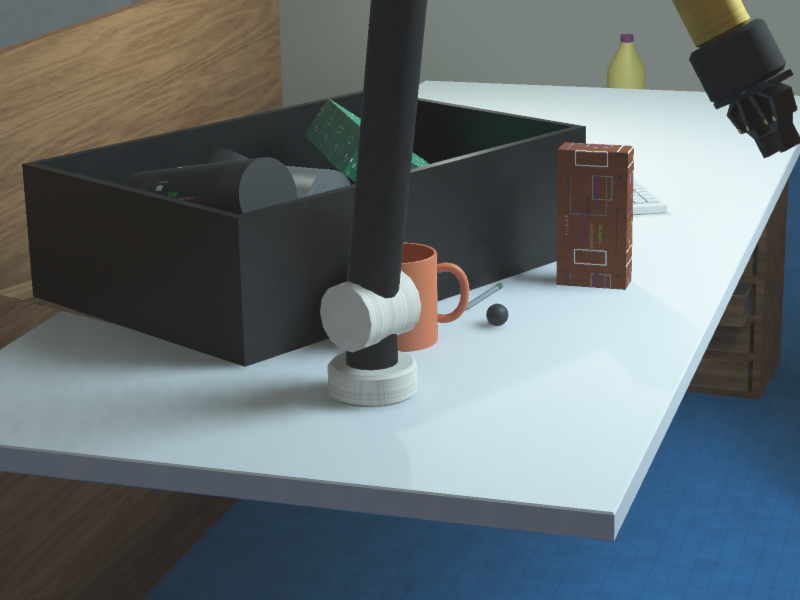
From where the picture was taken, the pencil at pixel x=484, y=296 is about 2.2 metres away.
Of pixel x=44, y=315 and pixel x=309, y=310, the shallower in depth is pixel x=309, y=310.
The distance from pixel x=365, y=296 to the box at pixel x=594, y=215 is 0.5 metres.
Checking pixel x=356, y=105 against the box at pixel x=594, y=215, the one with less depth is the box at pixel x=594, y=215.
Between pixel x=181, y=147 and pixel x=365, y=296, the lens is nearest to pixel x=365, y=296.
